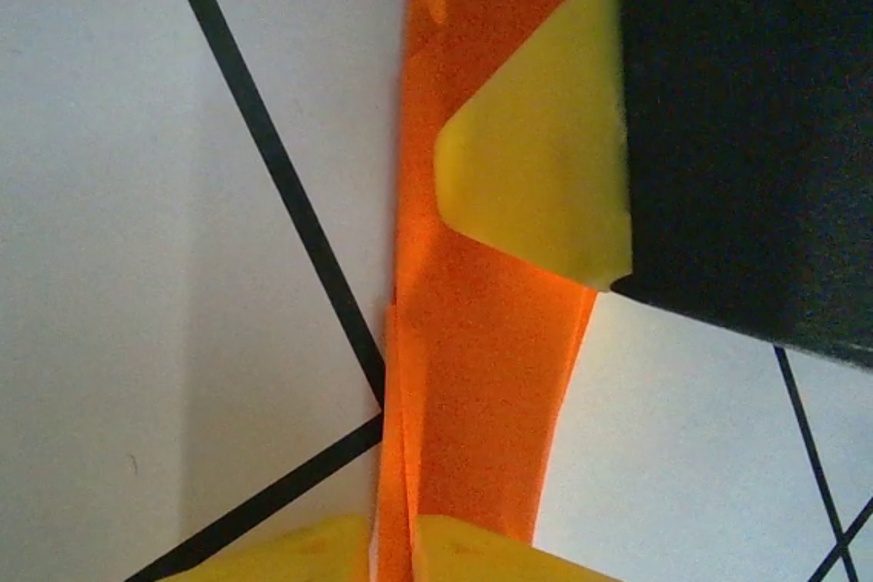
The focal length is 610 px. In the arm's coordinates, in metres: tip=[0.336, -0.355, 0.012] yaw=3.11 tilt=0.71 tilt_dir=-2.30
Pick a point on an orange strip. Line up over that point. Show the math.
Orange strip: pixel (484, 326)
Going straight down, the gripper lands at: (385, 541)
Gap right in the image ≈ 0.019 m
Gap up in the image ≈ 0.034 m
Image right, in the arm's axes = (cos(yaw), sin(yaw)) = (cos(3.11), sin(3.11)) = (-1.000, 0.032)
Image up, in the arm's axes = (-sin(yaw), cos(yaw)) = (-0.032, -1.000)
Move = gap right · image right + gap up · image up = 0.019 · (-1.000, 0.032) + 0.034 · (-0.032, -1.000) = (-0.020, -0.033) m
Goal = tip + move = (0.336, -0.355) + (-0.020, -0.033) = (0.316, -0.388) m
Length of the move = √((-0.020)² + (-0.033)²) = 0.039 m
Already lined up (within 0.02 m)? 0.039 ≥ 0.02, so no
